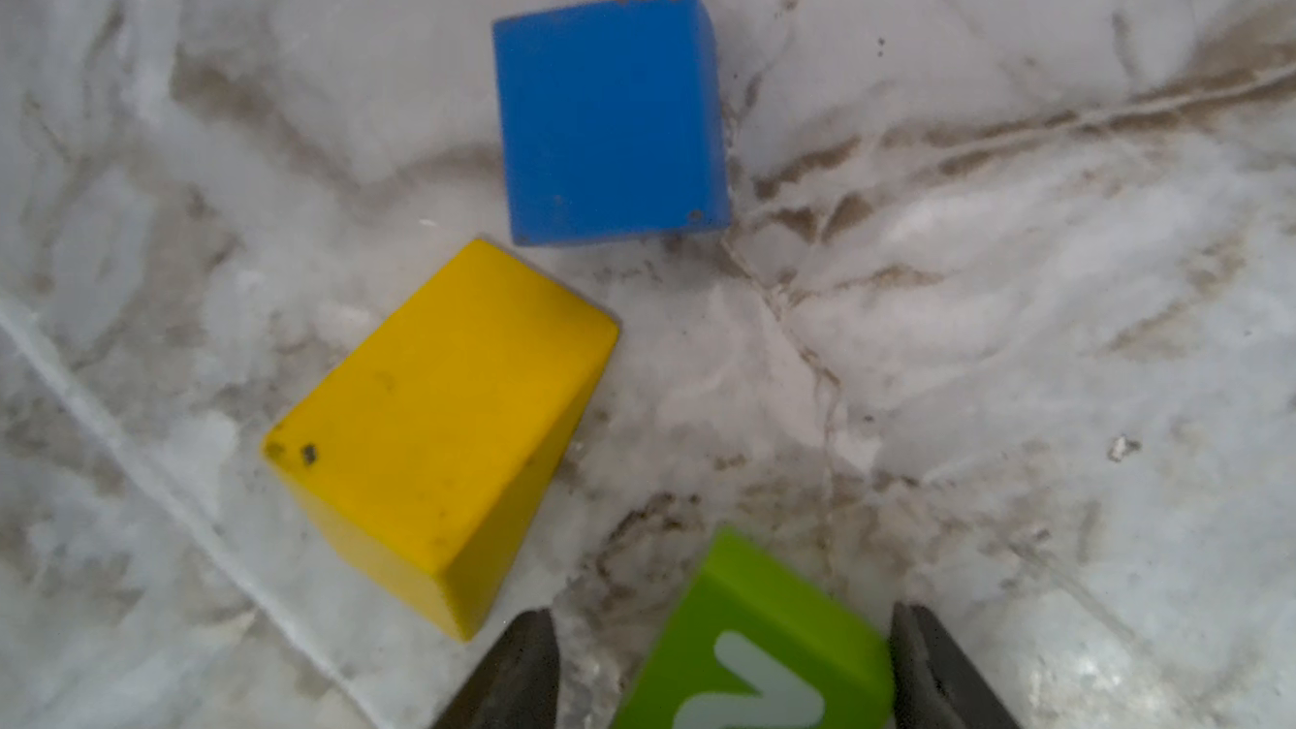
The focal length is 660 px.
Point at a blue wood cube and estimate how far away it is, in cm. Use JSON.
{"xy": [614, 142], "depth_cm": 8.9}
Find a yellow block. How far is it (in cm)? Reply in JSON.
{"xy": [420, 449], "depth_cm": 8.7}
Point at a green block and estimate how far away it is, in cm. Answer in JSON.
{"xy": [762, 695], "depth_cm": 8.7}
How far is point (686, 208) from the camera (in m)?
0.09
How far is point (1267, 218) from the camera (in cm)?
8.9
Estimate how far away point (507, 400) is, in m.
0.09
